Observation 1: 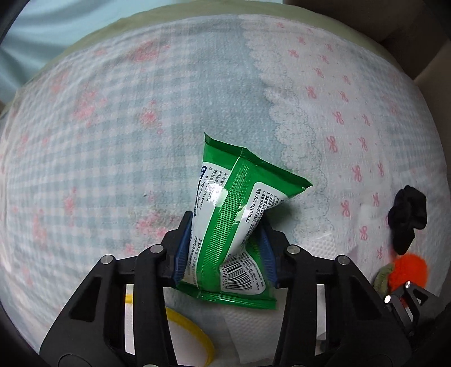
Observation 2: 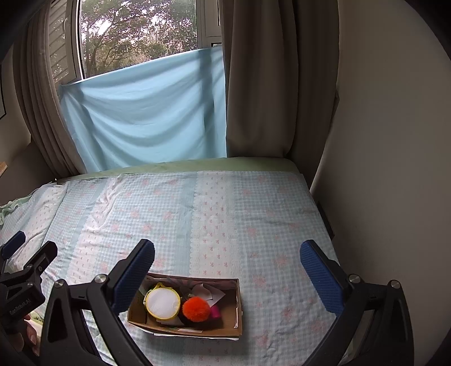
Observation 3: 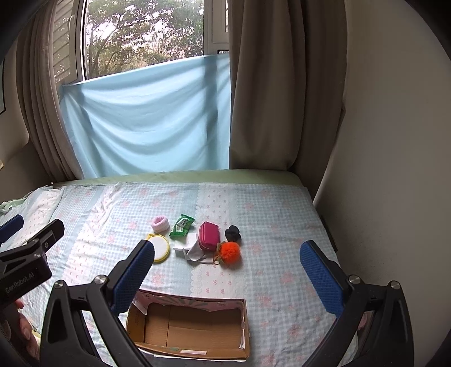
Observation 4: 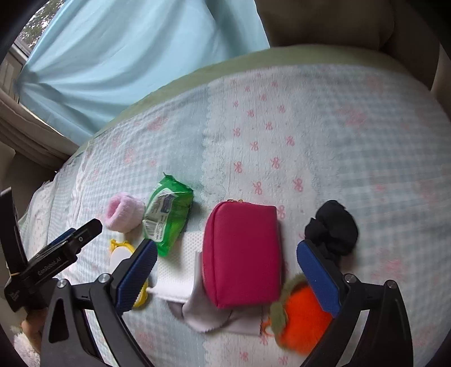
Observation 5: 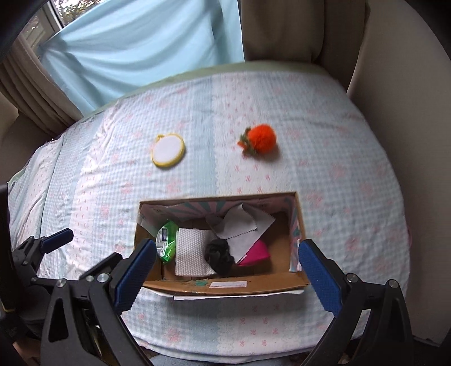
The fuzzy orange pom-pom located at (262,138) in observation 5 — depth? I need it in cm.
39.3 cm
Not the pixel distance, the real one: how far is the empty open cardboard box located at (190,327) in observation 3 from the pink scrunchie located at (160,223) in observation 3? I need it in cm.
39.1 cm
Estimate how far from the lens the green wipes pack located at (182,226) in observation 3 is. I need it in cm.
63.6 cm
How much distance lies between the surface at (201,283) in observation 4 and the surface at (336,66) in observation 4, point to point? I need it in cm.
39.5 cm
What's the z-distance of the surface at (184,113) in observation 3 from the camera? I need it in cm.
93.4 cm
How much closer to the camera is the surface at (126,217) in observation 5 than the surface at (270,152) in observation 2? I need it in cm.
51.1 cm
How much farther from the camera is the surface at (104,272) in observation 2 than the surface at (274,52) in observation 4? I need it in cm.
22.3 cm
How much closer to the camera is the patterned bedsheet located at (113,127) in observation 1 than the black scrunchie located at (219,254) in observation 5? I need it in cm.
17.9 cm
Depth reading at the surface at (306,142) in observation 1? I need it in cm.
13.7 cm
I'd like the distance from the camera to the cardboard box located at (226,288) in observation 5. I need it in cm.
25.6 cm
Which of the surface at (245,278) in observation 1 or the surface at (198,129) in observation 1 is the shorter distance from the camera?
the surface at (245,278) in observation 1
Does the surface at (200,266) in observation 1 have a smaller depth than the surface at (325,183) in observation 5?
yes
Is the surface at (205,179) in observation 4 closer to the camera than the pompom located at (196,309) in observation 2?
yes
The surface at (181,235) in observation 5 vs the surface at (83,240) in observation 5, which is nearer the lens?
the surface at (181,235) in observation 5
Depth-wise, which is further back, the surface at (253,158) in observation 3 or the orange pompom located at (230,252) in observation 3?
the surface at (253,158) in observation 3
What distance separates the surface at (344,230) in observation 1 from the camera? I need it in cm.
12.3 cm
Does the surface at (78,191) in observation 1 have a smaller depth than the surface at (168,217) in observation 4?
yes
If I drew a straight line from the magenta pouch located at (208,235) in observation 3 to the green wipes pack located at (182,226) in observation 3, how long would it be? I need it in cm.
12.1 cm
